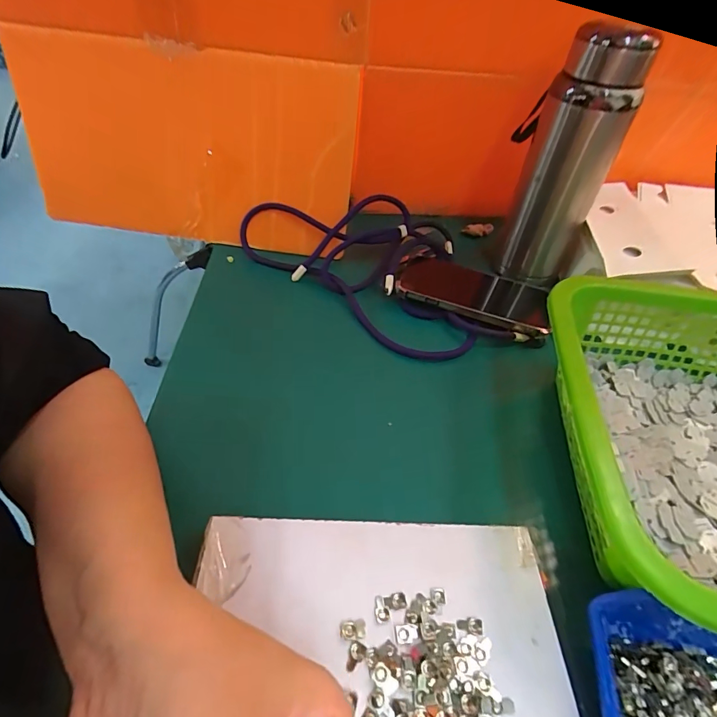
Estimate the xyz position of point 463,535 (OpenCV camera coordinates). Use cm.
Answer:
(6.8, 11.4, 27.0)

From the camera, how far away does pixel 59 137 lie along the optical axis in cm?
52.0

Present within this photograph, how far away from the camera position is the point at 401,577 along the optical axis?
250mm

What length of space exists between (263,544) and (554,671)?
176mm

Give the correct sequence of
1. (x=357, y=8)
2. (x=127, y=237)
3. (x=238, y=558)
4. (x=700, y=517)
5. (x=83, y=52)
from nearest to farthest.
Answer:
(x=238, y=558) < (x=700, y=517) < (x=357, y=8) < (x=83, y=52) < (x=127, y=237)

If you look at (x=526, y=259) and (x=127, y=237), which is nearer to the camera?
(x=526, y=259)

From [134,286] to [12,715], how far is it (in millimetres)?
1836

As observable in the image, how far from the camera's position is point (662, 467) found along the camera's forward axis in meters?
0.308

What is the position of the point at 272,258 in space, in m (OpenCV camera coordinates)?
(-0.102, -0.119, 0.495)

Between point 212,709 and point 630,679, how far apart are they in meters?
0.224

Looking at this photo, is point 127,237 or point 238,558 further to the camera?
point 127,237

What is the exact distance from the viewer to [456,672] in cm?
21.8

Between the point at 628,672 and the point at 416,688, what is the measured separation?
119 millimetres

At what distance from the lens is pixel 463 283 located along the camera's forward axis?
529mm

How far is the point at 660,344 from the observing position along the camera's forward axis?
374 millimetres

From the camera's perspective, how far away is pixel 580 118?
0.378 meters

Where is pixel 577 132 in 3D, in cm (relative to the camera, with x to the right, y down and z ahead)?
(20.3, -20.9, 38.6)

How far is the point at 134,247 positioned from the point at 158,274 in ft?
0.421

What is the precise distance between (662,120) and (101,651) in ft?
2.171

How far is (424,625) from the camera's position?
0.232 metres

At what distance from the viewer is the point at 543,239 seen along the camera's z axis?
465 millimetres

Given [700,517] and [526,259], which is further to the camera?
[526,259]

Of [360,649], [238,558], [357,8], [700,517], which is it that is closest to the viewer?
[360,649]
